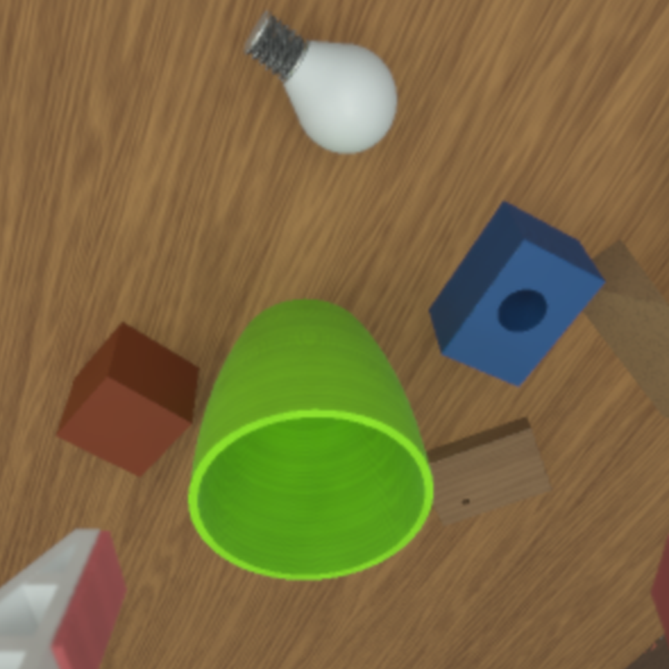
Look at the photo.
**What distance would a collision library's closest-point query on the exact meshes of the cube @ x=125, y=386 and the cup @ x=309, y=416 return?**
~0.8 centimeters

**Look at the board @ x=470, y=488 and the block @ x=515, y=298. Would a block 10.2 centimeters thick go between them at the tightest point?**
nope

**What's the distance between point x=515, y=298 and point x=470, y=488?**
~12.5 centimeters

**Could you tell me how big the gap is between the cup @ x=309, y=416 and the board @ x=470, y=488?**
~5.3 centimeters

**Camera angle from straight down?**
~34 deg

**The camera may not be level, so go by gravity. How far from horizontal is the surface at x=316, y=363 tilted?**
~85 deg

